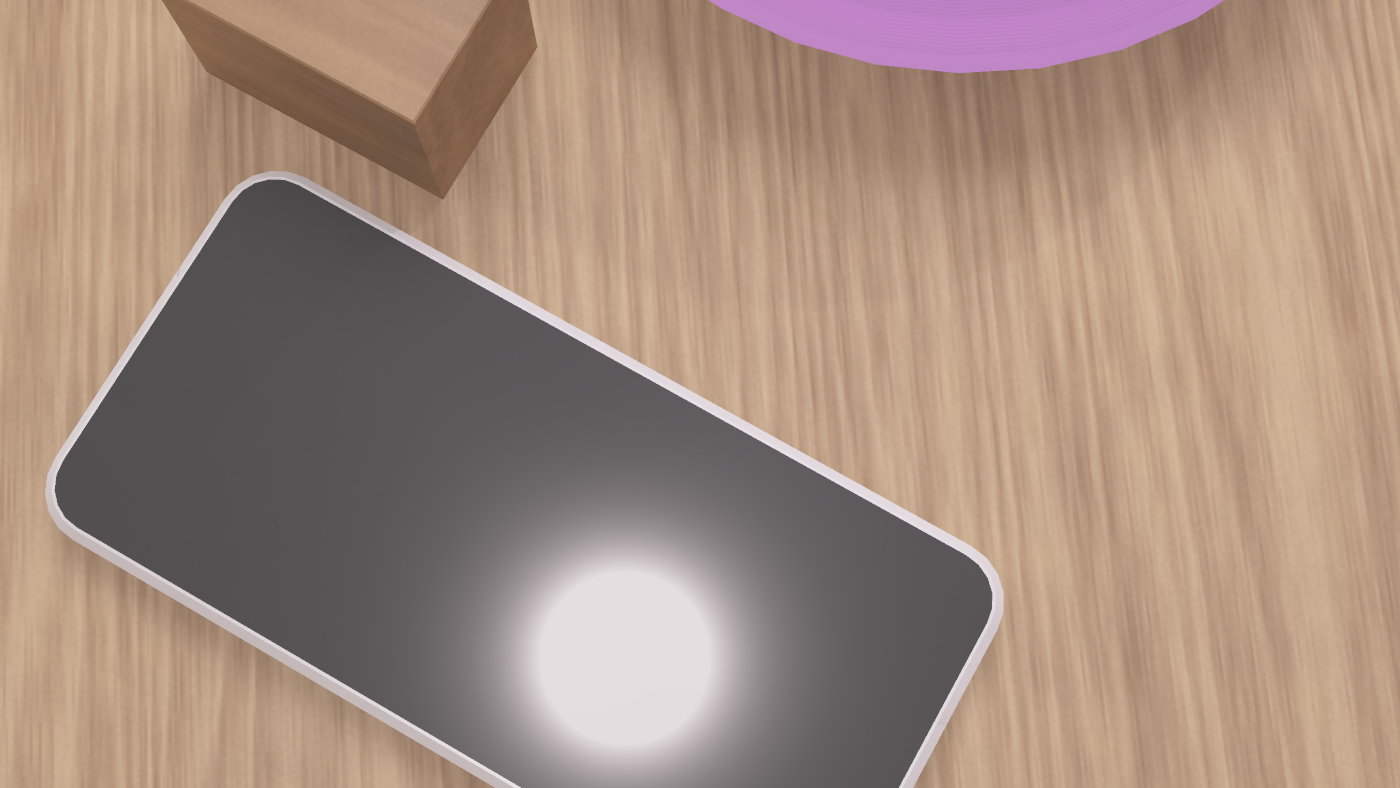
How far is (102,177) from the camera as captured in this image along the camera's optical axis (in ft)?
1.106

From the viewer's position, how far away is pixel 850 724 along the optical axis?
1.011 feet

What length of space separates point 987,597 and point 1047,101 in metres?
0.087

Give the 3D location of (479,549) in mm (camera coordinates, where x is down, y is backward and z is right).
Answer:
(24, -314, -35)

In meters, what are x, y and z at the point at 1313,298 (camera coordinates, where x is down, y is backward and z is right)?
(-0.016, -0.332, 0.102)

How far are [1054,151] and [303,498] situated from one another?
0.451ft

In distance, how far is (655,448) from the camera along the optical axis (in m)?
0.318

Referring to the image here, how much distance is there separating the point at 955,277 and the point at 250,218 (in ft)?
0.383

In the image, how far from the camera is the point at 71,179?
0.337 metres

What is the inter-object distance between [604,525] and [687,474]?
0.61 inches

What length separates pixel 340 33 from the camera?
0.999 feet

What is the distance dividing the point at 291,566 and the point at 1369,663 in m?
0.172

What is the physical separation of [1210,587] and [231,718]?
15.8cm

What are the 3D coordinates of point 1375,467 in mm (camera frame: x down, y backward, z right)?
(12, -326, 110)

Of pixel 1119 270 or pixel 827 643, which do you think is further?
pixel 1119 270

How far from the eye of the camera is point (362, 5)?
1.003 ft

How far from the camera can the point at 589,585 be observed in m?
0.313

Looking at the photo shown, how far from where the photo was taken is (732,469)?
317 millimetres

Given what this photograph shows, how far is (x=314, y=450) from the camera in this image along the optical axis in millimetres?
318

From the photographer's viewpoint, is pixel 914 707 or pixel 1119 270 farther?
pixel 1119 270
